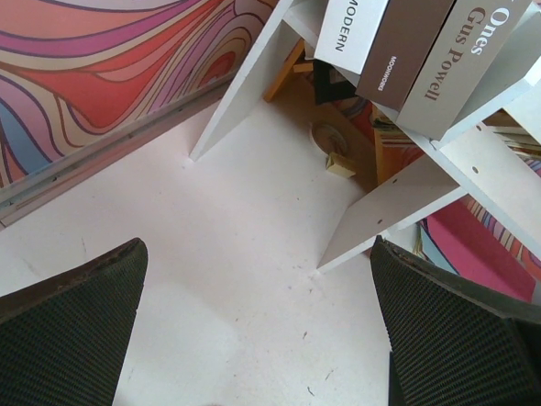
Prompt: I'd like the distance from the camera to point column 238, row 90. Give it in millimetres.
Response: 398

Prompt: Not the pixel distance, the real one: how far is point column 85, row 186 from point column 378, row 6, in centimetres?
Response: 34.9

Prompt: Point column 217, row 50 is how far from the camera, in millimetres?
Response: 568

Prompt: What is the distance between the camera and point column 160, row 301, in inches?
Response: 15.3

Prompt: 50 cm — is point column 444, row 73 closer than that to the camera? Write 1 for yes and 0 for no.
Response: 1

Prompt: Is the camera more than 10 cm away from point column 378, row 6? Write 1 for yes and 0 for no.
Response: 1

